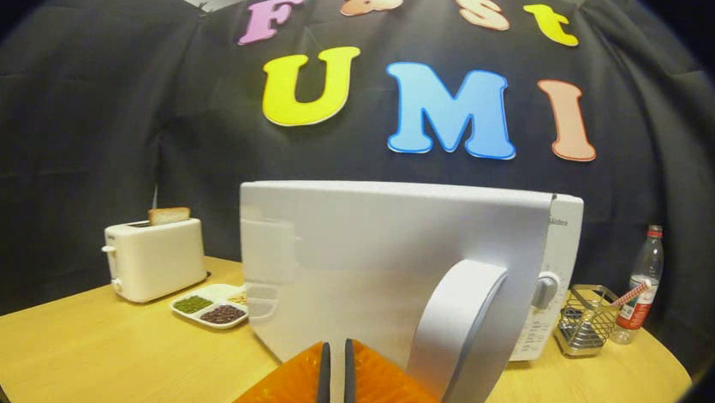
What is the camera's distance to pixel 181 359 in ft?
0.805

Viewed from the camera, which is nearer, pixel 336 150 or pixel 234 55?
pixel 336 150

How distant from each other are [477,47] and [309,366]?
3.083 feet

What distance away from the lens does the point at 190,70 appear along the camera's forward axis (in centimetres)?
87.9

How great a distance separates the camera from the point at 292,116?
2.515 ft

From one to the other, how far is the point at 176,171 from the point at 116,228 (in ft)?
1.672

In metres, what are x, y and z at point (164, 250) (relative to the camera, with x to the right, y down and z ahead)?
(-0.378, 0.100, 0.449)

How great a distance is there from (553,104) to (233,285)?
1.010m

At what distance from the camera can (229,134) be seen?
80.8 cm

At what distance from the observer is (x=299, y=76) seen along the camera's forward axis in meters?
0.779

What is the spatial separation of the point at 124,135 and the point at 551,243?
1.170 m

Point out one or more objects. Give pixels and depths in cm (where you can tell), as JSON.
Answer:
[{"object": "curved white handle", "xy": [466, 328]}, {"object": "white toaster", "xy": [153, 258], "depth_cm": 42.2}, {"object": "wire basket", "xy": [585, 321]}, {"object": "pale wooden tabletop", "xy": [104, 368]}, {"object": "clear plastic bottle", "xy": [640, 273]}]

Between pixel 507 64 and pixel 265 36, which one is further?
pixel 265 36

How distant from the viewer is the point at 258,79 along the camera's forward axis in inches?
31.89

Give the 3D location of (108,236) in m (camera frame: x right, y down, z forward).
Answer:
(-0.487, 0.058, 0.385)

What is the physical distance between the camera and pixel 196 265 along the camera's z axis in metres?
0.530

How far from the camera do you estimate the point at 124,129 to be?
71.2 centimetres

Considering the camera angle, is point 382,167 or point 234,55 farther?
point 234,55
